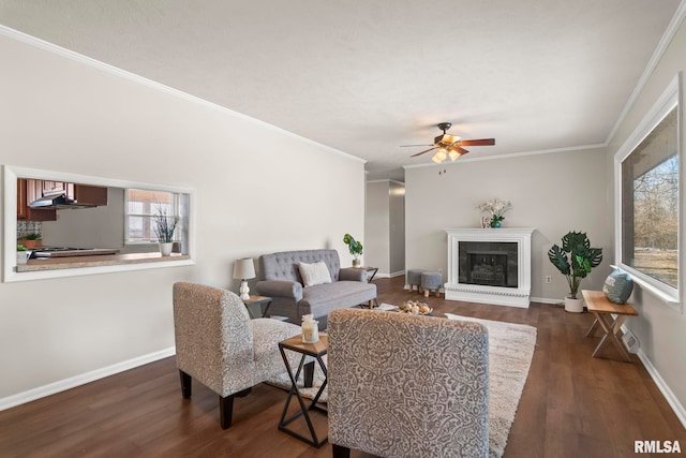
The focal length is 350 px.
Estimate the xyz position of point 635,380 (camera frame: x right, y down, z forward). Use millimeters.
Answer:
(2465, 1275, 2957)

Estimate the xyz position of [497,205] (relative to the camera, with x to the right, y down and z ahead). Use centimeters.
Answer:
(283, -43, 641)

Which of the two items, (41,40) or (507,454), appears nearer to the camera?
(507,454)

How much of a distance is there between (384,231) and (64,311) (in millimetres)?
7358

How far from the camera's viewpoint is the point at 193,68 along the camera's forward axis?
9.90ft

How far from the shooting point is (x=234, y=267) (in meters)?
4.16

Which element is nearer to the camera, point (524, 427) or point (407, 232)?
point (524, 427)

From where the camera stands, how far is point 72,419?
7.72 ft

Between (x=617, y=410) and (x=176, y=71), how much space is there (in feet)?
14.3

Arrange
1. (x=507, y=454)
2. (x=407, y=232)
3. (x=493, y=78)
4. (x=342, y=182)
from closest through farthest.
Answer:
(x=507, y=454)
(x=493, y=78)
(x=342, y=182)
(x=407, y=232)

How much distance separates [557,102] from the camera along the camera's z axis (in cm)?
381

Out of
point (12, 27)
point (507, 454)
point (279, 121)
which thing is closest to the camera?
point (507, 454)

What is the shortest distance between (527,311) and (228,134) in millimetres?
5060

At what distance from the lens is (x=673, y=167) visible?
2.58 m

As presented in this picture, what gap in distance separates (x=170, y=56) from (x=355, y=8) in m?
1.58

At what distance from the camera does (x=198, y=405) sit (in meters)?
2.53

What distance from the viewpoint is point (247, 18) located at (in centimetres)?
232

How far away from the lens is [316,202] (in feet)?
18.7

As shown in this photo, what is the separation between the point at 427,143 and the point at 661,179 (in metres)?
3.12

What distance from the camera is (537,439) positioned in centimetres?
214

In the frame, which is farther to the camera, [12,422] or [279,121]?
[279,121]

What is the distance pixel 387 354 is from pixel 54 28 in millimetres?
3089

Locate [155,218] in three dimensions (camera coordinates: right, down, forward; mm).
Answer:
(-2429, -139, 4551)
